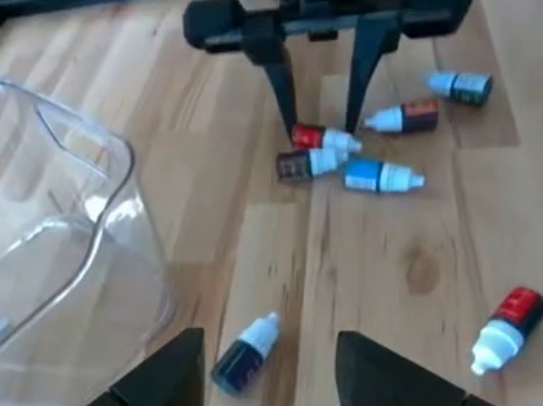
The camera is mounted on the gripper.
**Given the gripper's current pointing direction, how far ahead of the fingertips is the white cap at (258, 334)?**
It's 0.136 m.

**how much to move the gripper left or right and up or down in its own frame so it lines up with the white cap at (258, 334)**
Move the gripper 0.002 m to the right and 0.066 m down.

